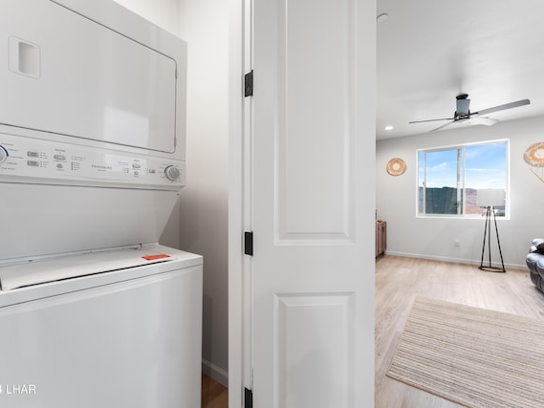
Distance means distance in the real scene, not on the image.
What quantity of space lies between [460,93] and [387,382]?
3554mm

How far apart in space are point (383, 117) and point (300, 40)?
382 cm

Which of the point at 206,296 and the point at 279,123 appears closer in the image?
the point at 279,123

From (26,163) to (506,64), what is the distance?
155 inches

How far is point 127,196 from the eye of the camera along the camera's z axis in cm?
120

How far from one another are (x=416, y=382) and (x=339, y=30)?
2.14m

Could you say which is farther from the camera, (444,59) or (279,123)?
(444,59)

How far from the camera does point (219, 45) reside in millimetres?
1629

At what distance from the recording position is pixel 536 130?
4.17 m

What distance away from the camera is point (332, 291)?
39.7 inches

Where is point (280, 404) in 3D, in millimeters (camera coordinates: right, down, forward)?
(36, 842, 1039)

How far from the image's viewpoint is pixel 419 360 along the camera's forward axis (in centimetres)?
191

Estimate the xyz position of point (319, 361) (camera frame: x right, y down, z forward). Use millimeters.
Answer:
(197, 651, 1021)

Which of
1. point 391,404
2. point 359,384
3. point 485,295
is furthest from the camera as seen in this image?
point 485,295

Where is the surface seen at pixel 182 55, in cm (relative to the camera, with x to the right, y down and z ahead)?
(-48, -78, 131)

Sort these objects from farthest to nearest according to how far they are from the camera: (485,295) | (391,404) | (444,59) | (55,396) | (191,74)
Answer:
1. (485,295)
2. (444,59)
3. (191,74)
4. (391,404)
5. (55,396)

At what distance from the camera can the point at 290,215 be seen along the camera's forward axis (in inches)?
40.0

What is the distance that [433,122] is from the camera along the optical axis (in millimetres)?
4494

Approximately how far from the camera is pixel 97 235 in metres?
1.19

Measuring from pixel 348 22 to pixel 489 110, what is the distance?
3.10 metres

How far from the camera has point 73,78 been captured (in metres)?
0.97

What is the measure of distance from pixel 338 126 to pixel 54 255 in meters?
1.33

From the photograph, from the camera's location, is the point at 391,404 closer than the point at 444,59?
Yes
